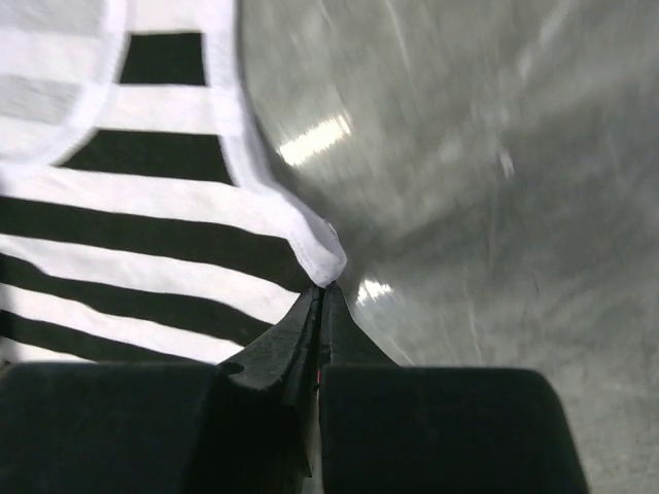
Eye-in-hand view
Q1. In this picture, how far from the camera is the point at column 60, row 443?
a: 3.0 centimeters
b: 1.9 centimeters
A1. a

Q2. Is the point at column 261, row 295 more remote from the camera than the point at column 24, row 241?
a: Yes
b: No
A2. b

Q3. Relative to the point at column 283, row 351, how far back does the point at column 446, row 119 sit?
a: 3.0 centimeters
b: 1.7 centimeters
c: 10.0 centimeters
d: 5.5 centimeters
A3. d

